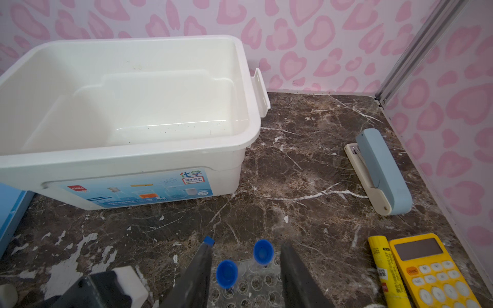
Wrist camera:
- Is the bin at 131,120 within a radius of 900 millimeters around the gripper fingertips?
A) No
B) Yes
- B)
